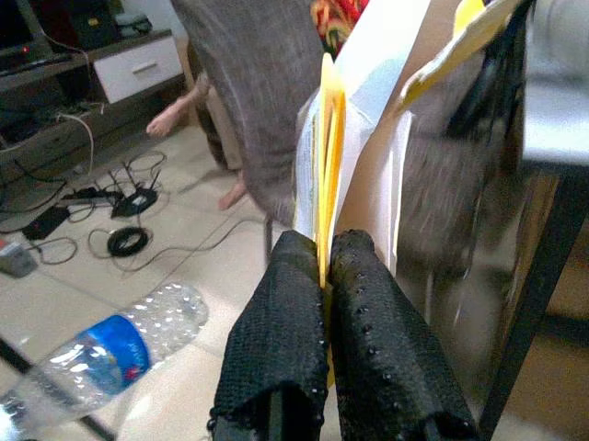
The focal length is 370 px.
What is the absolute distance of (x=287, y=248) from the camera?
0.084 metres

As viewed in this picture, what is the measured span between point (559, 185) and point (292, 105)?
700 mm

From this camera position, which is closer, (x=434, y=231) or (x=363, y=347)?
(x=363, y=347)

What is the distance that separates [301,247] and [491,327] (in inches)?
41.39

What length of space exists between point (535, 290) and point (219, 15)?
757 millimetres

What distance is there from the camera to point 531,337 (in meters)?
0.454

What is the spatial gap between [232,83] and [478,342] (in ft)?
2.801

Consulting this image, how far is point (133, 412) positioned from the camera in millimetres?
920

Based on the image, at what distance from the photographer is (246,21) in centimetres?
83.0

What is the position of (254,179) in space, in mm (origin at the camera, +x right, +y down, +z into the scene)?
(-95, -84, 859)

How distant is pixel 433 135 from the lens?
967 millimetres

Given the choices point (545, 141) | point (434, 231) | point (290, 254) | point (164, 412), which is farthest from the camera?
point (164, 412)

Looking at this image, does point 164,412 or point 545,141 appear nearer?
point 545,141

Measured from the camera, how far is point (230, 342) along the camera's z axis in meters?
0.062

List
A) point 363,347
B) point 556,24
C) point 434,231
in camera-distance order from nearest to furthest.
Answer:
point 363,347
point 556,24
point 434,231

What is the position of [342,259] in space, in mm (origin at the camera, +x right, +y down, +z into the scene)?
(10, 10, 82)

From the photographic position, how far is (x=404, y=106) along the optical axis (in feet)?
0.341

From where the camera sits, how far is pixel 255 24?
2.785ft

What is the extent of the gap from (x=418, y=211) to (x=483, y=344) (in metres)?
0.452

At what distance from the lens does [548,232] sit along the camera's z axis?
35.1 cm

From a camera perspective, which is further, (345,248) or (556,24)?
(556,24)

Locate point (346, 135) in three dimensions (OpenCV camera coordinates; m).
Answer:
(0.013, -0.021, 0.096)

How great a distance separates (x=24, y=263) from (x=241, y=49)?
123.0 cm
